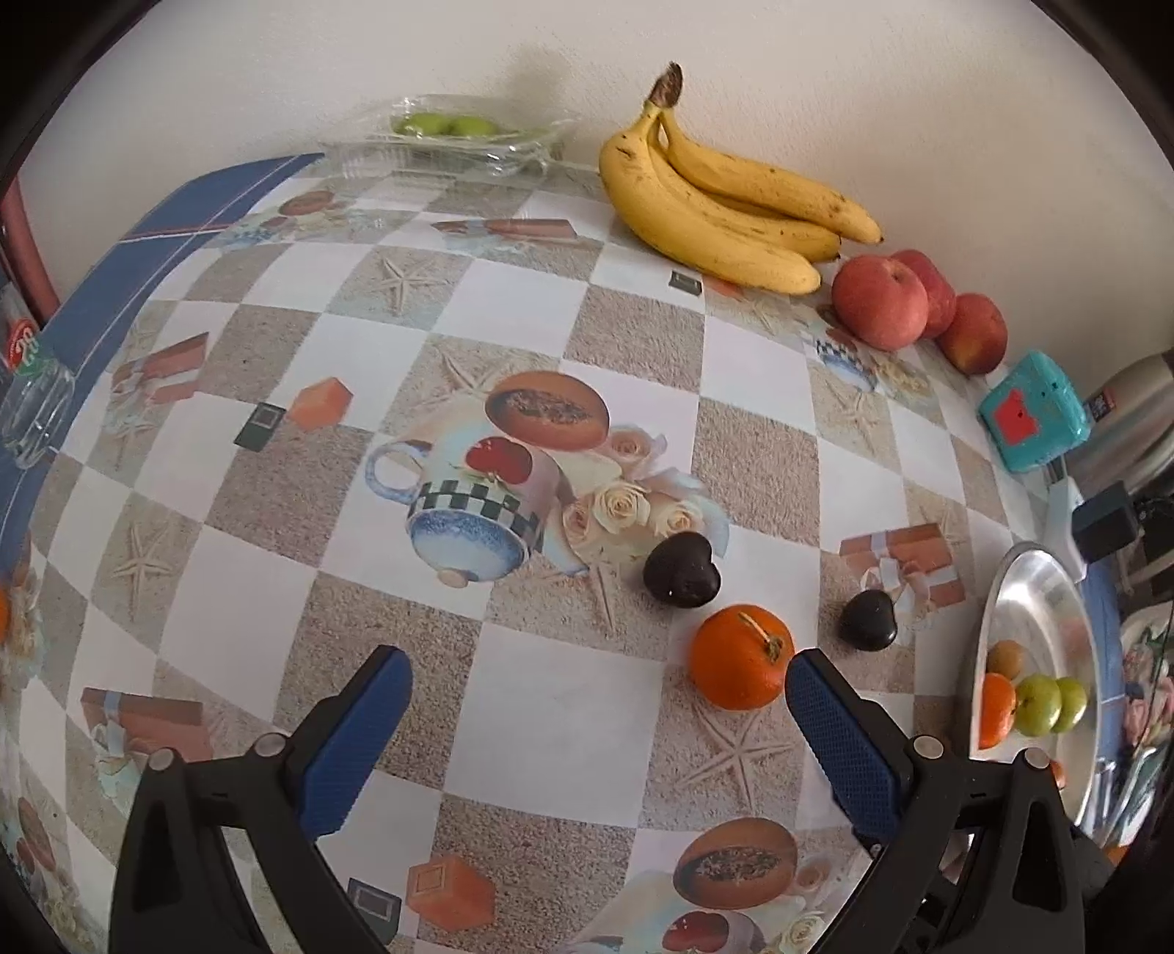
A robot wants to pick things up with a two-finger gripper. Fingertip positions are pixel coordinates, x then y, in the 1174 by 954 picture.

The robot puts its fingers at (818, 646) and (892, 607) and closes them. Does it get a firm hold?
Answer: Yes

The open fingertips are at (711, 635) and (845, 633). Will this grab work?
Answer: No

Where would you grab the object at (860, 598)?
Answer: [[842, 564], [867, 689]]

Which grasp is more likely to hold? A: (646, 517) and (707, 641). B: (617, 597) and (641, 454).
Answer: A

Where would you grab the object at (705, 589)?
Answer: [[632, 530], [715, 633]]

